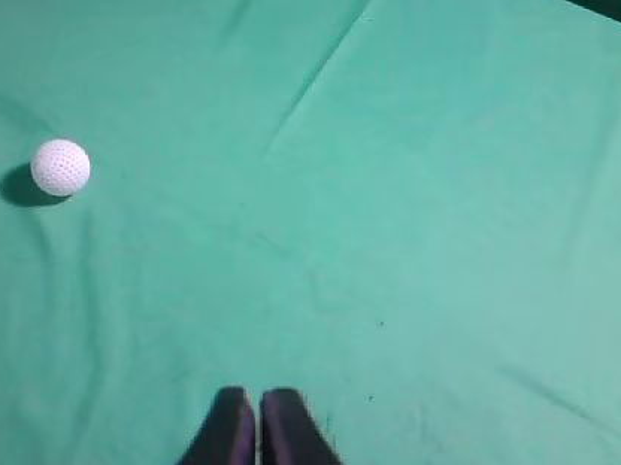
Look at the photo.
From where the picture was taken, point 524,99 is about 62 cm away.
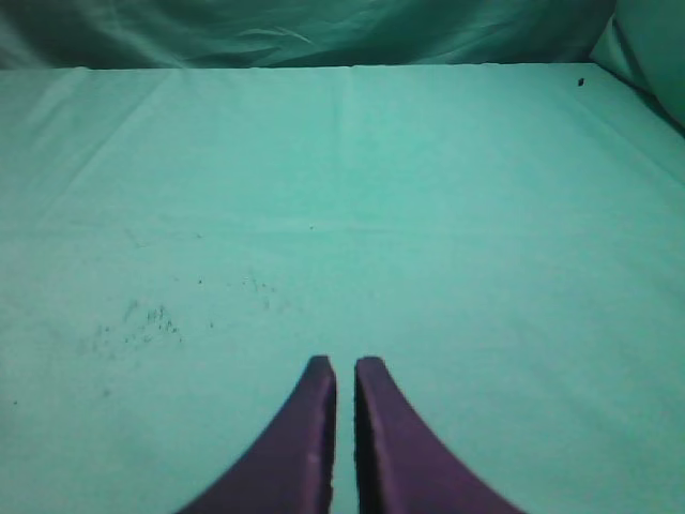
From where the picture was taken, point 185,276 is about 37 cm away.
